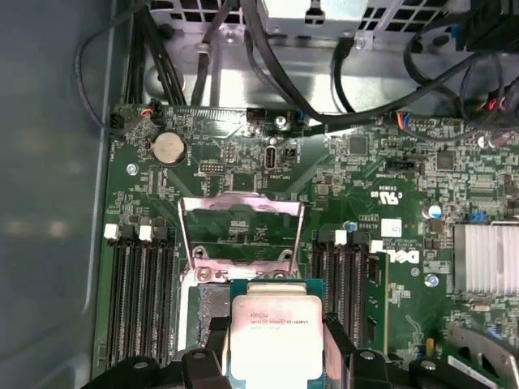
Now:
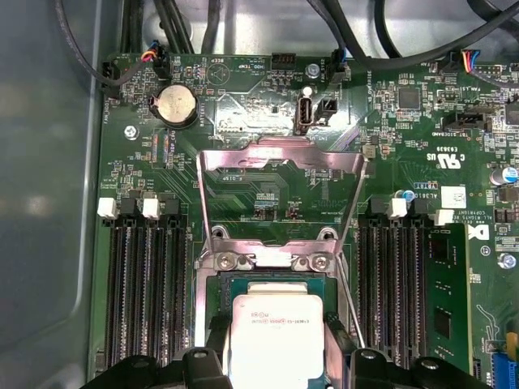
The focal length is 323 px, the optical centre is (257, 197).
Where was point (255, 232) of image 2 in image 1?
[228, 252]
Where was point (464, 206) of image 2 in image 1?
[399, 235]
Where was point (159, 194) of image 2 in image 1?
[153, 219]
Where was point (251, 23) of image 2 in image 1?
[233, 77]
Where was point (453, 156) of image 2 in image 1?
[392, 193]
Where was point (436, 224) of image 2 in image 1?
[370, 251]
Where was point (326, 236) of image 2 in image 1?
[287, 256]
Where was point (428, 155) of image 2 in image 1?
[372, 192]
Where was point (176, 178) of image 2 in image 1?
[167, 207]
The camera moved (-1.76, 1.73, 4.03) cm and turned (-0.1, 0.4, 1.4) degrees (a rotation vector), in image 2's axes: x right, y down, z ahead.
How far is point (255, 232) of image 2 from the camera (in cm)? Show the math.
Same point in image 1: (228, 252)
Lens distortion: small
Corrected for the turn = (228, 252) rotated by (0.1, -0.4, -1.4) degrees = (227, 252)
Disparity in x = 227 - 255 = -28 px
Pixels from centre = 227 - 257 = -30 px
Depth = (focal length × move right - pixels from centre × move ahead) / disparity = (323 × (-1.76) - (-30) × 4.03) / (-28) = (-568.48 - (-120.9)) / (-28) = -447.58 / (-28) = 16.0 cm
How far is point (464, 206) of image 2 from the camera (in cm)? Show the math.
Same point in image 1: (399, 235)
Lens distortion: small
Corrected for the turn = (399, 235) rotated by (0.1, -0.4, -1.4) degrees = (397, 231)
Disparity in x = 397 - 464 = -67 px
Pixels from centre = 397 - 257 = 140 px
Depth = (focal length × move right - pixels from centre × move ahead) / disparity = (323 × (-1.76) - 140 × 4.03) / (-67) = (-568.48 - 564.2) / (-67) = -1132.68 / (-67) = 16.9 cm
